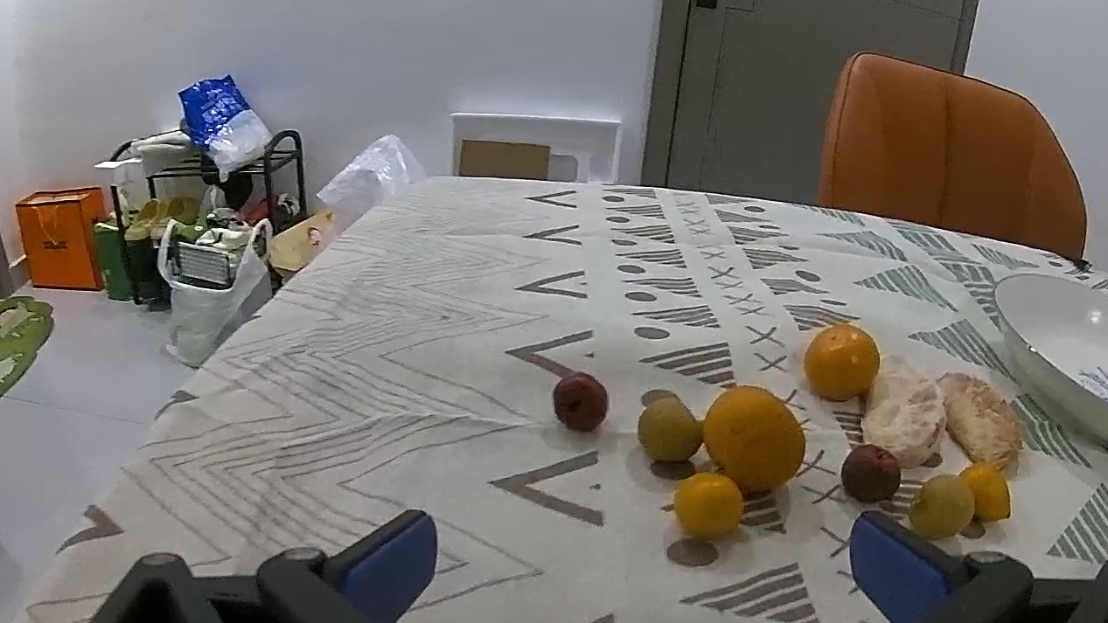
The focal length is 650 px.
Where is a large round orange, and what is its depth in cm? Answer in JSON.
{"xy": [843, 356], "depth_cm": 31.3}
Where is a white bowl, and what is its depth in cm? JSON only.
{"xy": [1100, 364], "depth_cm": 39.5}
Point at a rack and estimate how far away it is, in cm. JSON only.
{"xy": [280, 155], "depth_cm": 154.4}
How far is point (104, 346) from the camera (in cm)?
144.2
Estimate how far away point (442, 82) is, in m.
1.583
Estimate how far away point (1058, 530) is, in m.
0.252
